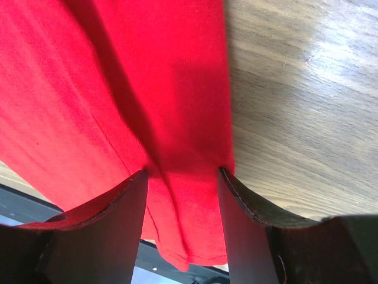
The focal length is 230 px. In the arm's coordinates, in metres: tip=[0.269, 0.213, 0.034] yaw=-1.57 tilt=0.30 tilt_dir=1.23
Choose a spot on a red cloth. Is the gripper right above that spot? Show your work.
Red cloth: pixel (89, 89)
Going straight down, the gripper lands at: (182, 173)
Gap right in the image ≈ -0.048 m
Gap up in the image ≈ 0.054 m
Image right, in the arm's axes = (cos(yaw), sin(yaw)) = (cos(-1.57), sin(-1.57)) = (0.001, -1.000)
Image up, in the arm's axes = (-sin(yaw), cos(yaw)) = (1.000, 0.001)
Move = gap right × image right + gap up × image up = -0.048 × (0.001, -1.000) + 0.054 × (1.000, 0.001) = (0.054, 0.048) m
Goal = tip + move = (0.269, 0.213) + (0.054, 0.048) = (0.323, 0.261) m
Distance to move = √(0.054² + 0.048²) = 0.072 m
Lined up (within 0.02 m)? 0.072 ≥ 0.02, so no
